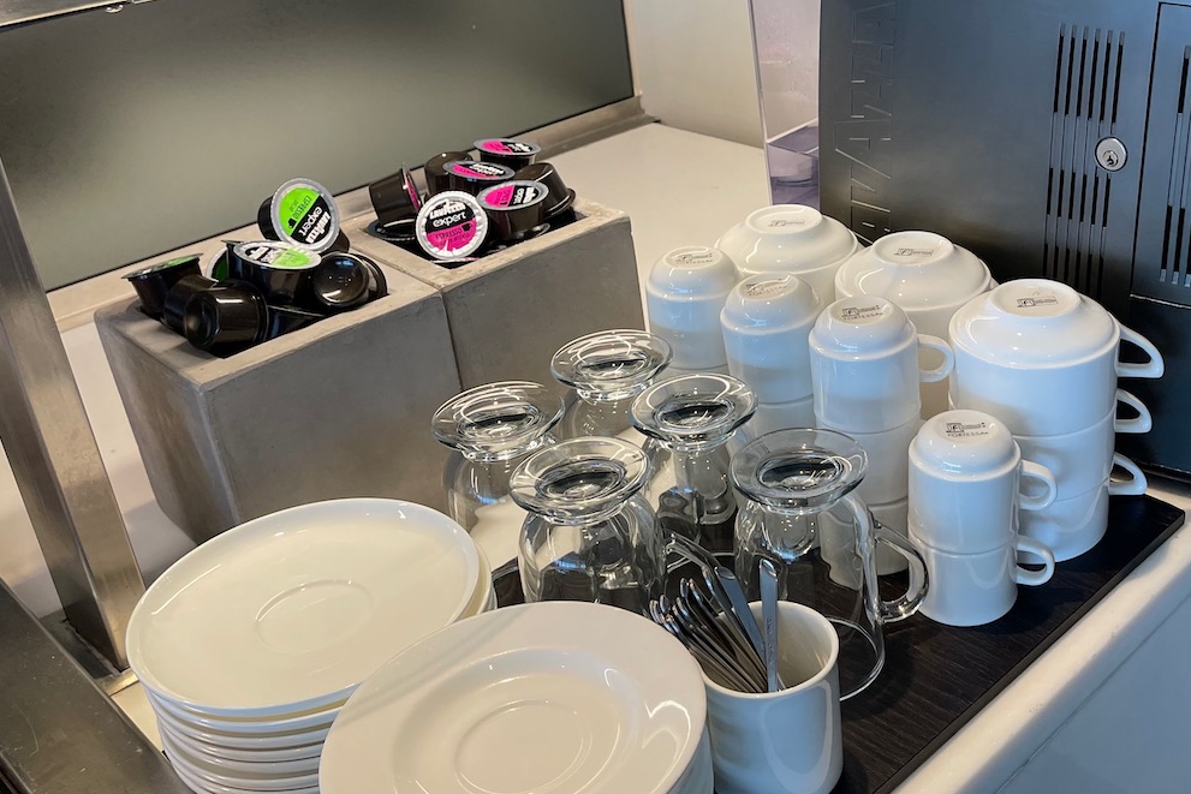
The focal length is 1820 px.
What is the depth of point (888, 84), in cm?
102.4
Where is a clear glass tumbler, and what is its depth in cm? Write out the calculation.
Position in the image: (819, 541)
Edges: (764, 436), (880, 670)
Size in the image = √((880 − 764)² + (670 − 436)²) = 261 px
Actual size ≈ 12.2 cm
Distance = focal length × actual size ÷ size in the image = 1820 × 12.2 ÷ 261 = 85.1 cm
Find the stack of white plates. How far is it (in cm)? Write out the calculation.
Position in the image: (291, 637)
Edges: (165, 741), (442, 514)
Size in the image = √((442 − 165)² + (741 − 514)²) = 358 px
Actual size ≈ 16.0 cm
Distance = focal length × actual size ÷ size in the image = 1820 × 16.0 ÷ 358 = 81.3 cm
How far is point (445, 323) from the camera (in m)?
0.964
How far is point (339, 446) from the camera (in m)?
0.931
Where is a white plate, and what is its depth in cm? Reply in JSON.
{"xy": [514, 739], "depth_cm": 72.7}
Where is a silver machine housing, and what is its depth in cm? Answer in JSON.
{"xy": [1129, 82], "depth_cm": 92.9}
